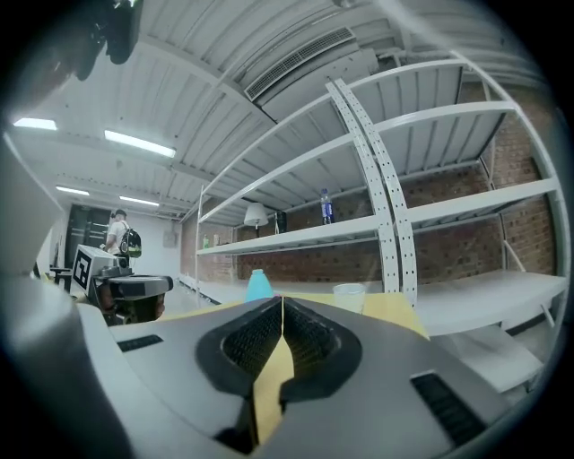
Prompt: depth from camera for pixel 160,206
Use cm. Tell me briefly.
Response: The depth of pixel 160,206 is 392.2 cm.

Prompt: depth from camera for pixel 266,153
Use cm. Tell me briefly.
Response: The depth of pixel 266,153 is 114.1 cm.

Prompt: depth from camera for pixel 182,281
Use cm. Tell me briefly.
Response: The depth of pixel 182,281 is 404.5 cm.

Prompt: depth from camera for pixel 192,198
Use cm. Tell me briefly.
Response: The depth of pixel 192,198 is 390.8 cm.

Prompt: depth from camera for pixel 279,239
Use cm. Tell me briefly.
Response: The depth of pixel 279,239 is 71.1 cm.

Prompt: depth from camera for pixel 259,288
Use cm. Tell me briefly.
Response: The depth of pixel 259,288 is 29.9 cm.

